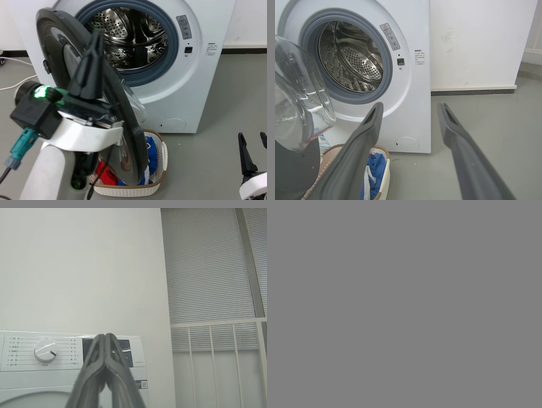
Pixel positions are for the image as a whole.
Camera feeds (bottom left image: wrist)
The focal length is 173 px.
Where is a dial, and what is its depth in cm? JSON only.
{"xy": [45, 350], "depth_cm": 43.2}
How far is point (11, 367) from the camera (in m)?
0.406
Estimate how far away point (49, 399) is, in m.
0.427
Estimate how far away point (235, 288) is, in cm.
136.1
